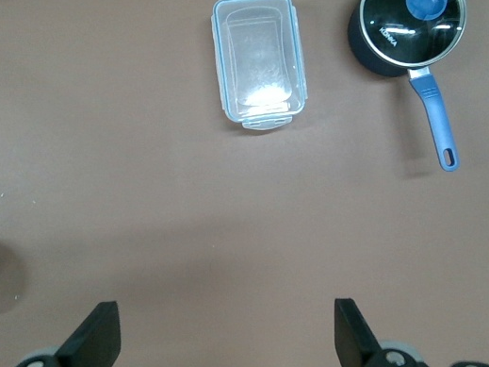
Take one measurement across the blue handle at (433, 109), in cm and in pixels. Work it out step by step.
True size ~ 16.2 cm
Edges: (421, 76), (455, 169)
Apparent size = sqrt((455 - 421)**2 + (169 - 76)**2) = 99 px
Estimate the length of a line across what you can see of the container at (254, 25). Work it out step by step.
True size ~ 14.4 cm
Edges: (216, 66), (302, 55)
Apparent size = sqrt((302 - 216)**2 + (66 - 55)**2) = 87 px
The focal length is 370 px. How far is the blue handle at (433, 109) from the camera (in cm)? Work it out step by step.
Distance = focal length * true size / apparent size = 370 * 16.2 / 99 = 60.5 cm
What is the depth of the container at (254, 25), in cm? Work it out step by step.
Distance = focal length * true size / apparent size = 370 * 14.4 / 87 = 61.2 cm
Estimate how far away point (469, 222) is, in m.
0.667
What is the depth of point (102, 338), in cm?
13.2
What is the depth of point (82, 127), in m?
0.656
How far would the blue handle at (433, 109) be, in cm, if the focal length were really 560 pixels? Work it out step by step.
Distance = focal length * true size / apparent size = 560 * 16.2 / 99 = 91.6 cm
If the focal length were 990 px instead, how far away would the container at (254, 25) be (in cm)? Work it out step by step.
Distance = focal length * true size / apparent size = 990 * 14.4 / 87 = 163.9 cm
